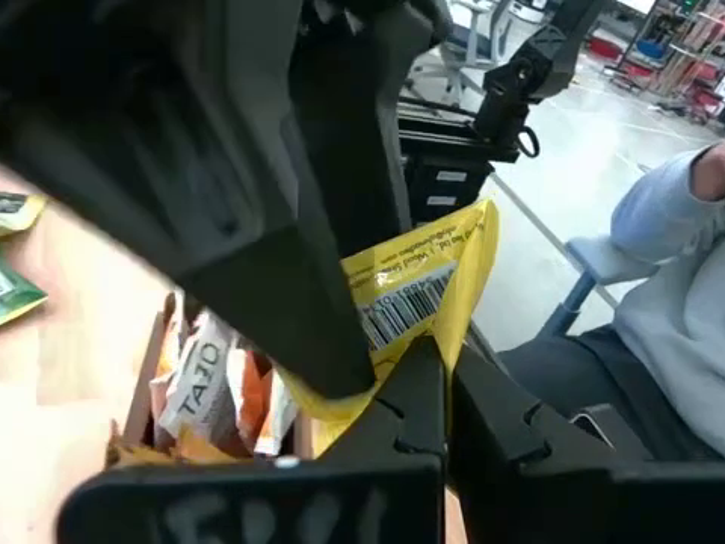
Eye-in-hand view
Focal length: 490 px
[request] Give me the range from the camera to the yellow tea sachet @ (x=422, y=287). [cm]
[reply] 10.5
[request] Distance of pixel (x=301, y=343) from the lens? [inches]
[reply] 3.5
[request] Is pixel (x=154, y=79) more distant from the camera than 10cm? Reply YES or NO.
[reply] NO
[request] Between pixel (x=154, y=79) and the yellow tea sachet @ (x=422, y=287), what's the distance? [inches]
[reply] 2.4
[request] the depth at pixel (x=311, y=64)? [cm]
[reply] 12.1
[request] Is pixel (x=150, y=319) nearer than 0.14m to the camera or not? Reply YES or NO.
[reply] NO
